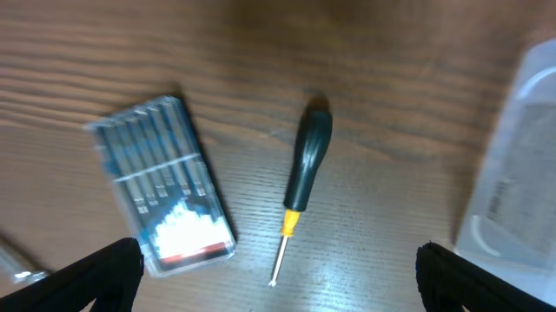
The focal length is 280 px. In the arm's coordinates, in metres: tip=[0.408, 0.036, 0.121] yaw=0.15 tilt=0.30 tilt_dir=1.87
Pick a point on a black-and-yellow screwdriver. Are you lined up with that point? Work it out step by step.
Black-and-yellow screwdriver: at (315, 125)
Spot straight below the gripper: (286, 174)
Offset right in the image ≈ 0.020 m
Offset up in the image ≈ 0.038 m
Image right, in the arm's axes = (cos(yaw), sin(yaw)) = (cos(0.15), sin(0.15)) = (0.989, 0.149)
Image up, in the arm's axes = (-sin(yaw), cos(yaw)) = (-0.149, 0.989)
Move = offset right * image right + offset up * image up = 0.020 * (0.989, 0.149) + 0.038 * (-0.149, 0.989) = (0.014, 0.041) m
Goal = tip + move = (0.408, 0.036) + (0.014, 0.041) = (0.422, 0.077) m
Distance to move = sqrt(0.014^2 + 0.041^2) = 0.043 m
Lined up (within 0.02 m)? 0.043 >= 0.02, so no
